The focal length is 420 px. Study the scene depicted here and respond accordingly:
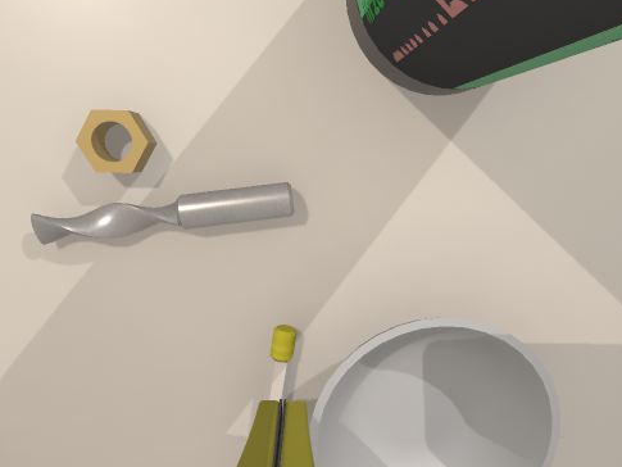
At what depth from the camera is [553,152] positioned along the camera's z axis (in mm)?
151

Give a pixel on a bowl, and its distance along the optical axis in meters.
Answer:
(437, 406), 0.163 meters

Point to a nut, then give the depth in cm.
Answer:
(99, 150), 13.4 cm

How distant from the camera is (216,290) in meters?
0.152

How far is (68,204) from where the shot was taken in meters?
0.143

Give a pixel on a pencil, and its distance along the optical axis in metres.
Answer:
(280, 363), 0.151 metres

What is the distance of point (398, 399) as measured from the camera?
161 millimetres

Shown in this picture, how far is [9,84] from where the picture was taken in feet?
0.441

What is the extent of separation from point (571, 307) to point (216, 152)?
0.146m

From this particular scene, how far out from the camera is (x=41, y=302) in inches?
5.85

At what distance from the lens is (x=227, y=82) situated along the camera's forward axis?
0.139 m

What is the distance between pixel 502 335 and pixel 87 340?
0.144m

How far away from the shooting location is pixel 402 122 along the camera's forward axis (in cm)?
14.6

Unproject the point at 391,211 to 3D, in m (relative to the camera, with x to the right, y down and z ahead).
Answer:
(0.029, -0.008, 0.151)

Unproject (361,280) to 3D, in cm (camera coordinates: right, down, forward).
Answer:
(1.9, 1.7, 15.5)

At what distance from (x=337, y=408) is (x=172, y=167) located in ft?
0.341

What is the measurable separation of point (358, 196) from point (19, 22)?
0.123 meters
